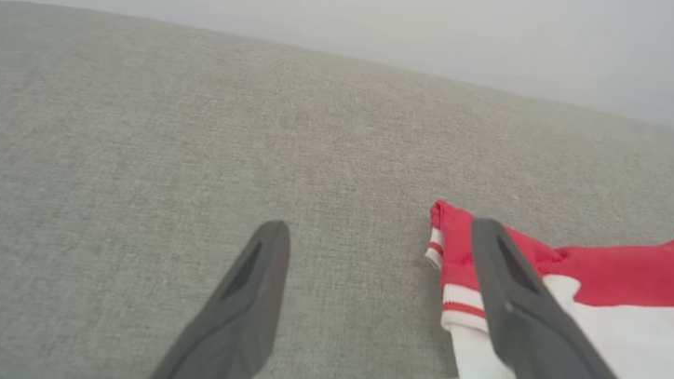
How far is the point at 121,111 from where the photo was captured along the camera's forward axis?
0.867ft

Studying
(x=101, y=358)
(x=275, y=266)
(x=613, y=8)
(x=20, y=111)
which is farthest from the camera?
(x=613, y=8)

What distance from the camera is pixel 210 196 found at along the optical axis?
0.22m

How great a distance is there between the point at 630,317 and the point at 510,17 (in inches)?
19.40

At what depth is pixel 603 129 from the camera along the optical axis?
0.34m

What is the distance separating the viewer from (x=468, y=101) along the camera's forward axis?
1.121ft

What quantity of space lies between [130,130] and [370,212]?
0.13m

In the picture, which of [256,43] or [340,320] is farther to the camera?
[256,43]

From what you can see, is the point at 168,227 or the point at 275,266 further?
the point at 168,227

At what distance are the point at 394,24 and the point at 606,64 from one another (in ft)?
0.97

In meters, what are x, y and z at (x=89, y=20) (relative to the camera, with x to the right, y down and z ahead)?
(-0.184, -0.127, 0.358)

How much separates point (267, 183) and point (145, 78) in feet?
0.42

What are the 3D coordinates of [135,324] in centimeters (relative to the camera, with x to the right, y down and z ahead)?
(-7.1, 4.8, 16.8)

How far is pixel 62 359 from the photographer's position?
0.514 feet

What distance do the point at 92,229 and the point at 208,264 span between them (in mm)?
51

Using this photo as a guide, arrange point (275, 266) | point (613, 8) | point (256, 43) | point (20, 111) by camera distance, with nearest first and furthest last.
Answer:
point (275, 266) → point (20, 111) → point (256, 43) → point (613, 8)

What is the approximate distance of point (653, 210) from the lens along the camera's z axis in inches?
10.07

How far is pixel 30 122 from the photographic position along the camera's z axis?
0.812ft

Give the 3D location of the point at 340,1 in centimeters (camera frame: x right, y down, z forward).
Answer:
(0.5, -23.5, 57.1)

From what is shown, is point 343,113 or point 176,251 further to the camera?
point 343,113

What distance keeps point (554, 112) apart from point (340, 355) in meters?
0.29

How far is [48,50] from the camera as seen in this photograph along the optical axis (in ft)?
1.02

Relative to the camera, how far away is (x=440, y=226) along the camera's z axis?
0.648 feet
